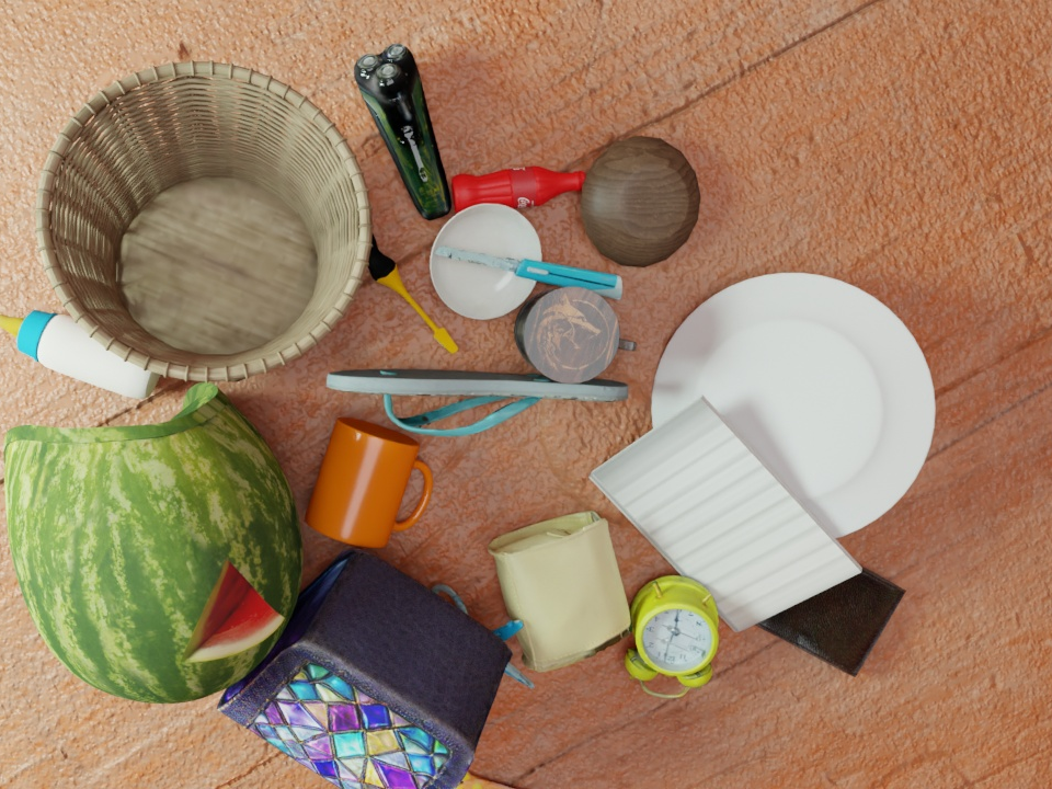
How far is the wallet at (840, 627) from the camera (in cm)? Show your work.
Opposite edges: (759, 622), (855, 674)
Actual span ≈ 10.5 cm
Span in the image = √((855 − 759)² + (674 − 622)²) = 109 px
Focal length ≈ 1010 px
Distance = focal length × actual span ÷ span in the image = 1010 × 10.5 ÷ 109 = 97.3 cm
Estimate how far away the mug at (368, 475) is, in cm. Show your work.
Opposite edges: (392, 429), (354, 546)
Actual span ≈ 11.1 cm
Span in the image = √((392 − 354)² + (546 − 429)²) = 123 px
Distance = focal length × actual span ÷ span in the image = 1010 × 11.1 ÷ 123 = 91.1 cm
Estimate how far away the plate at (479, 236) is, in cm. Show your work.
Opposite edges: (487, 204), (487, 320)
Actual span ≈ 10.4 cm
Span in the image = 320 − 204 = 116 px
Distance = focal length × actual span ÷ span in the image = 1010 × 10.4 ÷ 116 = 90.6 cm
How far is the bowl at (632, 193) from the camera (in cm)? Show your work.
Opposite edges: (640, 136), (640, 267)
Actual span ≈ 11.7 cm
Span in the image = 267 − 136 = 131 px
Distance = focal length × actual span ÷ span in the image = 1010 × 11.7 ÷ 131 = 90.2 cm
